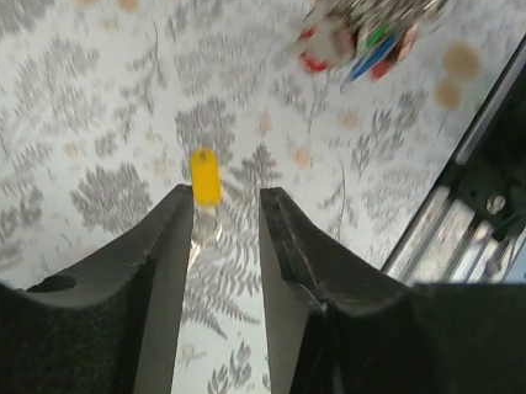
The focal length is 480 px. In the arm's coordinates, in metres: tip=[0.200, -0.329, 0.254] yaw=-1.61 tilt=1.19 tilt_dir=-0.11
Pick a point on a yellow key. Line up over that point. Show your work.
Yellow key: pixel (205, 176)
Where the gripper would land: (173, 251)
Error right in the picture ≈ 0.024 m
Error up in the picture ≈ 0.060 m
Picture right, in the arm's axes = (cos(yaw), sin(yaw)) = (cos(-1.61), sin(-1.61)) = (-0.039, -0.999)
Picture up, in the arm's axes = (-sin(yaw), cos(yaw)) = (0.999, -0.039)
Move = error right × picture right + error up × picture up = 0.024 × (-0.039, -0.999) + 0.060 × (0.999, -0.039) = (0.059, -0.026) m
Goal = tip + move = (0.200, -0.329) + (0.059, -0.026) = (0.259, -0.355) m
Distance to move = √(0.059² + (-0.026)²) = 0.064 m
Lined up before moving (within 0.02 m)? 0.064 ≥ 0.02, so no
